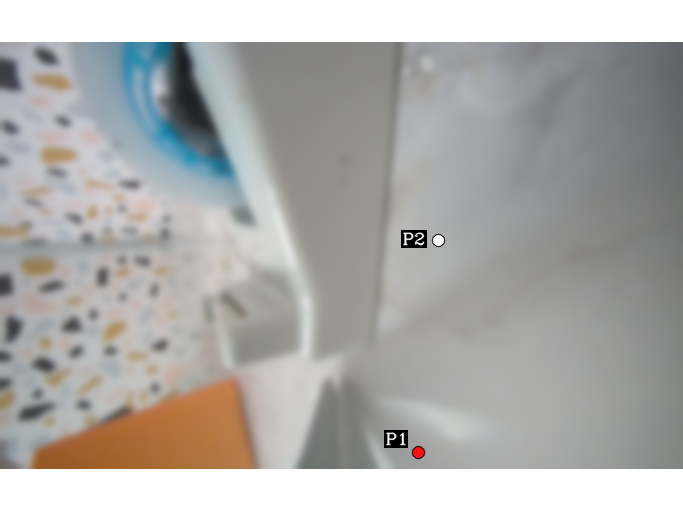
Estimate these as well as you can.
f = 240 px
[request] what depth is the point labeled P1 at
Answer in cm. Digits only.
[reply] 7
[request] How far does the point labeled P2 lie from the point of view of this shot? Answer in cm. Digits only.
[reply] 6
